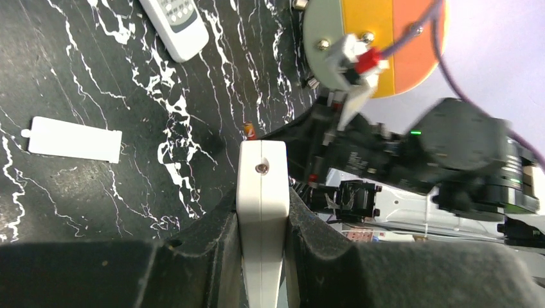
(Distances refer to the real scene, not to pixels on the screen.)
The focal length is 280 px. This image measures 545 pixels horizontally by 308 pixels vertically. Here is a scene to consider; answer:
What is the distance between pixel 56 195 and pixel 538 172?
430mm

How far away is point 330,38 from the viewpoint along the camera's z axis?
19.70 inches

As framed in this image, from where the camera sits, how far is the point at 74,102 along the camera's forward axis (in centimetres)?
20.0

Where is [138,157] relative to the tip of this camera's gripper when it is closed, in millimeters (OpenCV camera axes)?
(-113, -17, 98)

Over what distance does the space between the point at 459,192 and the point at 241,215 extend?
255 millimetres

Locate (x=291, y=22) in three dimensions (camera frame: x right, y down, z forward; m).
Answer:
(0.045, -0.253, 0.522)

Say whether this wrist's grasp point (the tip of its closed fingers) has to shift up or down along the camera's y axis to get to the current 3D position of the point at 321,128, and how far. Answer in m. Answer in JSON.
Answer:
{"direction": "up", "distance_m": 0.046}

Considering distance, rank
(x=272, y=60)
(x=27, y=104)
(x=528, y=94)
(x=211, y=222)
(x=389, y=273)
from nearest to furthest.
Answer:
(x=389, y=273), (x=211, y=222), (x=27, y=104), (x=272, y=60), (x=528, y=94)

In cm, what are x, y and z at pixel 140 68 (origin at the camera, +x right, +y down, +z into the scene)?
(-11.4, -7.9, 24.7)

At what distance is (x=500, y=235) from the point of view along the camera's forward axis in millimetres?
438

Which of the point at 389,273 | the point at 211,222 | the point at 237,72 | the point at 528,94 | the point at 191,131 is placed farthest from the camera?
the point at 528,94

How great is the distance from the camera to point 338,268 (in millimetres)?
44

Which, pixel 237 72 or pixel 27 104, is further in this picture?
pixel 237 72

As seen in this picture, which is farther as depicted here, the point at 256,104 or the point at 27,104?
the point at 256,104

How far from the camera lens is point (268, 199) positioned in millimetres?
105

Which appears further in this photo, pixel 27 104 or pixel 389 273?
pixel 27 104

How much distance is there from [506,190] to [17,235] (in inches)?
15.40

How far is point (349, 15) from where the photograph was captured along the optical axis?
469mm

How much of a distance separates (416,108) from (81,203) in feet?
2.404

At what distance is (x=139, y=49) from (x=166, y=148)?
0.305 feet

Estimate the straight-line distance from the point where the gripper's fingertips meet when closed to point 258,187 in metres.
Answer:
0.042

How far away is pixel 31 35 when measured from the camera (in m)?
0.177

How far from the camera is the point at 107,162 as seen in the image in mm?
223

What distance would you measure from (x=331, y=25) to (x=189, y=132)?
13.38 inches

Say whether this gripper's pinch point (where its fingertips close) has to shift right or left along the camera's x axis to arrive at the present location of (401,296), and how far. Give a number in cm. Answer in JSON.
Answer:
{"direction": "right", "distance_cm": 1.8}

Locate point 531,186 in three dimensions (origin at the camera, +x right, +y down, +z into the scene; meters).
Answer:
(0.262, 0.030, 0.272)

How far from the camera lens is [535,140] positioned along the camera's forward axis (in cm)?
61.7
